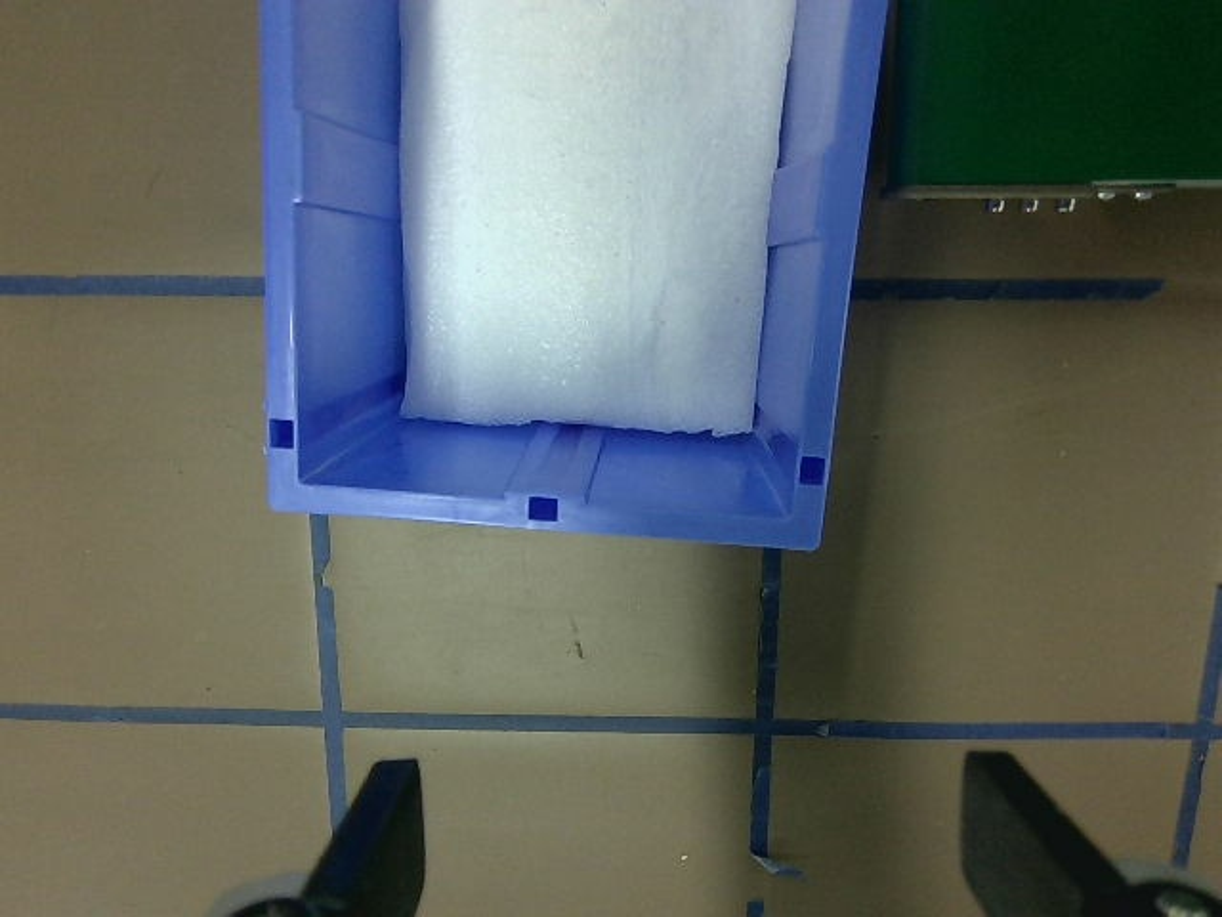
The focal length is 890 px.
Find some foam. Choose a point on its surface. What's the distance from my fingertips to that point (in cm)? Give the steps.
Where the fingertips would meet: at (684, 779), depth ≈ 16.0 cm
Foam: at (592, 138), depth ≈ 38.2 cm
Forward = object depth - fingertip depth = 38.2 - 16.0 = 22.2 cm
Right of the fingertips ≈ -2.2 cm
Down from the fingertips ≈ -19.7 cm
Straight-line distance = √(forward² + right² + down²) = √(22.2² + (-2.2)² + (-19.7)²) = 29.8 cm
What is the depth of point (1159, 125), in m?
0.347
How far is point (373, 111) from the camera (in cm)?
35.5
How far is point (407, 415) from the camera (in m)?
0.413
